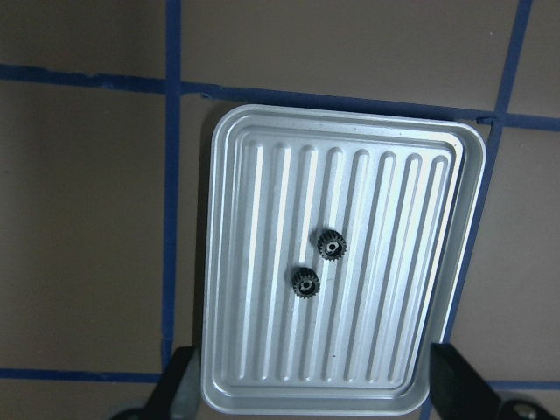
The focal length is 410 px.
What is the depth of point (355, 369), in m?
0.357
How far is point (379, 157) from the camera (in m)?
0.301
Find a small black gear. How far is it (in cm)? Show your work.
Position in the image: (331, 244)
Edges: (332, 230), (332, 260)
Apparent size = 260 − 230 = 30 px
Actual size ≈ 2.3 cm
Distance = focal length × actual size ÷ apparent size = 410 × 2.3 ÷ 30 = 31.4 cm
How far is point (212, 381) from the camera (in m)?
0.345
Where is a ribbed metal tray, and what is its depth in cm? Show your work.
Position in the image: (391, 183)
Edges: (206, 256), (456, 275)
Apparent size = √((456 − 206)² + (275 − 256)²) = 251 px
Actual size ≈ 20.1 cm
Distance = focal length × actual size ÷ apparent size = 410 × 20.1 ÷ 251 = 32.8 cm
